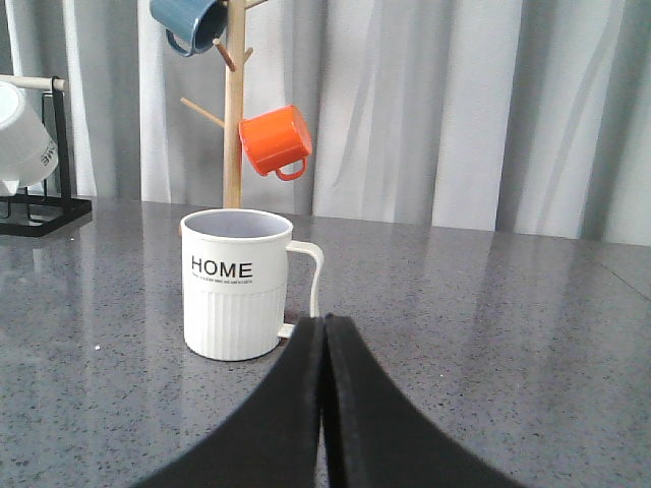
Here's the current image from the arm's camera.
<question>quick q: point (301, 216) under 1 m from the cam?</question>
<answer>yep</answer>
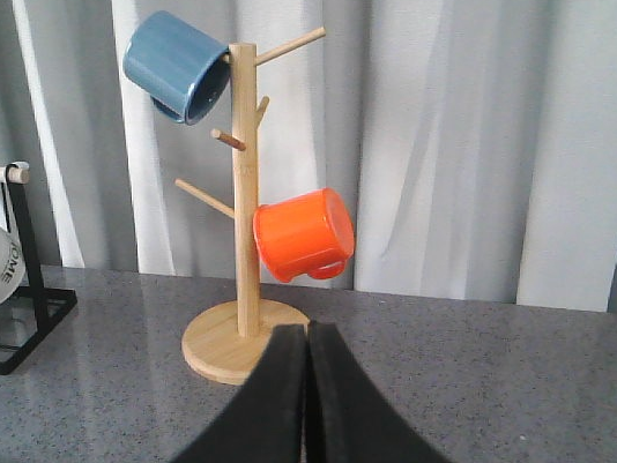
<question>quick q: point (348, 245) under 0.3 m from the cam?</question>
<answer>nope</answer>
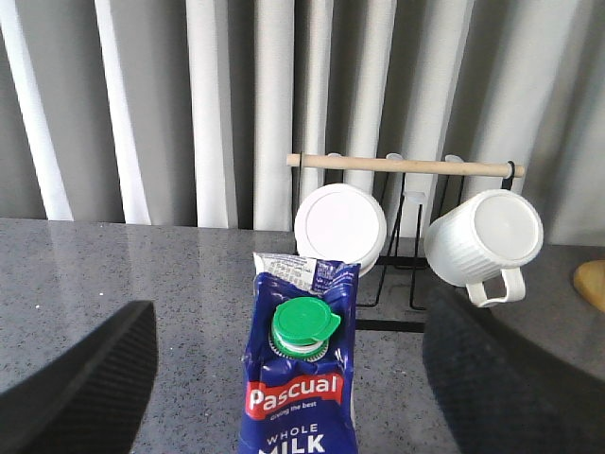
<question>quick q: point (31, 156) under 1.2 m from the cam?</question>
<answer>yep</answer>
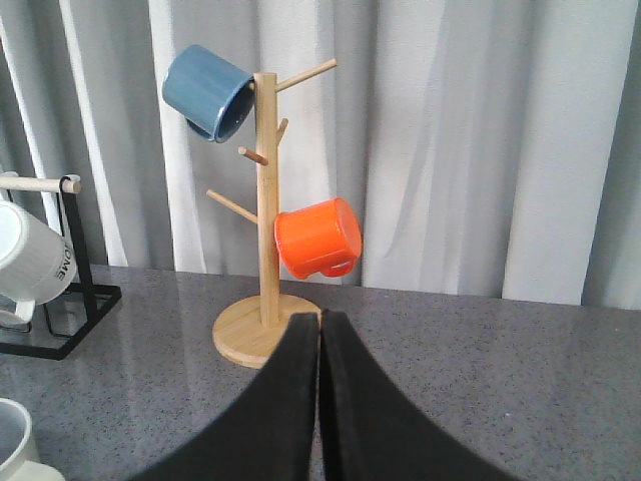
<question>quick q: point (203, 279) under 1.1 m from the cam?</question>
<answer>yep</answer>
